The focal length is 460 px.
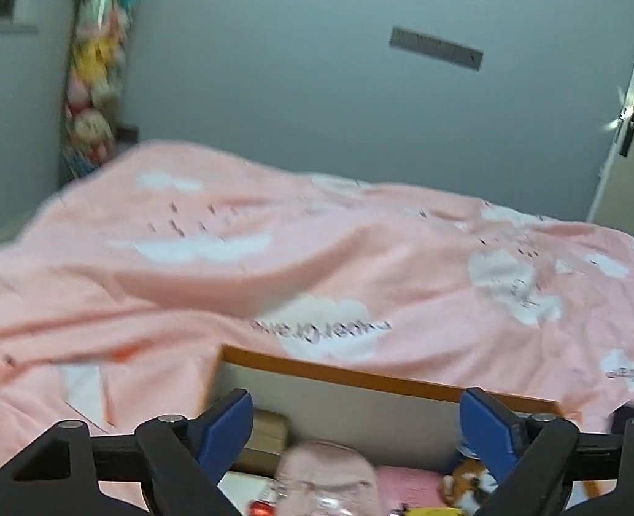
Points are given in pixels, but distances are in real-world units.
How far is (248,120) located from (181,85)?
1.139 feet

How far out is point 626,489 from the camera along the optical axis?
0.056 m

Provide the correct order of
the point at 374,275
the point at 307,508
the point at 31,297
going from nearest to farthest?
the point at 307,508 → the point at 31,297 → the point at 374,275

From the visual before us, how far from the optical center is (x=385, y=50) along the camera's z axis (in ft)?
5.813

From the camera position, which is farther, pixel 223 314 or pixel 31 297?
pixel 223 314

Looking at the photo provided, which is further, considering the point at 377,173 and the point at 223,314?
the point at 377,173

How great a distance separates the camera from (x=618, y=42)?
5.267 ft

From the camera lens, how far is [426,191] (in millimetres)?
1119

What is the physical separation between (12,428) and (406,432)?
0.326 meters

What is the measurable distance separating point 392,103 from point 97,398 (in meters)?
1.764

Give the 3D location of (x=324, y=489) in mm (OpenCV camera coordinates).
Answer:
(3, 171, 309)

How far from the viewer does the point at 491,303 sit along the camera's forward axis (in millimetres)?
598

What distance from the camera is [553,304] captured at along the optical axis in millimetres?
690

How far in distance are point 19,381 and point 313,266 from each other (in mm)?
369

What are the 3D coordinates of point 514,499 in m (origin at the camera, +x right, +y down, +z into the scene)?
(0.032, 0.040, 0.062)

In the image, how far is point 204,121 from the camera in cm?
189.5

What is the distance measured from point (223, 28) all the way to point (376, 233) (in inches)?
61.22

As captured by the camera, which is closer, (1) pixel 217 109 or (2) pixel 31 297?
(2) pixel 31 297

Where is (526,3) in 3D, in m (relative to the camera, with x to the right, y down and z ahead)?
(0.887, -1.147, 1.633)

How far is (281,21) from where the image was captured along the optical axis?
1.741 metres

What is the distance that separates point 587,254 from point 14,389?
3.981ft

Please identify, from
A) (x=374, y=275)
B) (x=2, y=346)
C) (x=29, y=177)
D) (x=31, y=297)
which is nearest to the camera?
(x=2, y=346)

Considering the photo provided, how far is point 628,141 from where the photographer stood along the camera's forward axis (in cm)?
166.1
